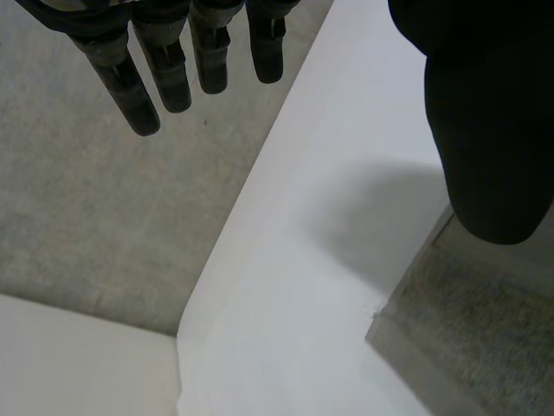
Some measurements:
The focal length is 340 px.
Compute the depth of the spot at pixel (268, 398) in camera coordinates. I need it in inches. Its depth is about 10.5 in.
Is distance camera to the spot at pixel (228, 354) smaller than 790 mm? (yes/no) yes
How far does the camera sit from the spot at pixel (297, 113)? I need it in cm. The depth is 48.8 cm.
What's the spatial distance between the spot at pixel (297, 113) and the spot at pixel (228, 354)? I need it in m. It comes to 0.329 m.
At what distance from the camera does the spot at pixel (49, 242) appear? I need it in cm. 50.7 cm.
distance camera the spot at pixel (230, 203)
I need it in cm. 58.4 cm from the camera.
